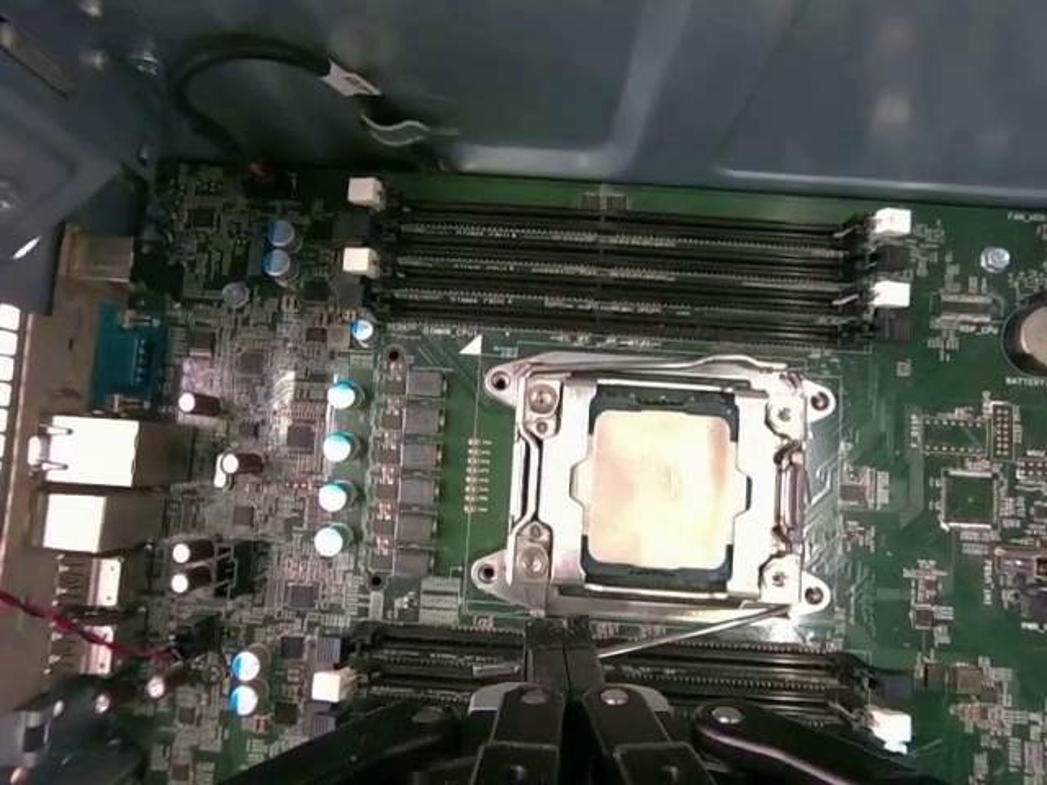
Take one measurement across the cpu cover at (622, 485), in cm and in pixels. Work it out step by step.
Real size ~ 8.3 cm
Edges: (513, 483), (806, 491)
Size in pixels = sqrt((806 - 513)**2 + (491 - 483)**2) = 293 px
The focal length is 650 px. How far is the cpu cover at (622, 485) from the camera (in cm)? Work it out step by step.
Depth = focal length * real size / size in pixels = 650 * 8.3 / 293 = 18.4 cm
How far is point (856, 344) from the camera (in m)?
0.190
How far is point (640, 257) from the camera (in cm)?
19.0
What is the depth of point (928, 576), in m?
0.186
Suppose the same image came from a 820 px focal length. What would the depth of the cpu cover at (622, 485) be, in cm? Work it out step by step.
Depth = focal length * real size / size in pixels = 820 * 8.3 / 293 = 23.2 cm
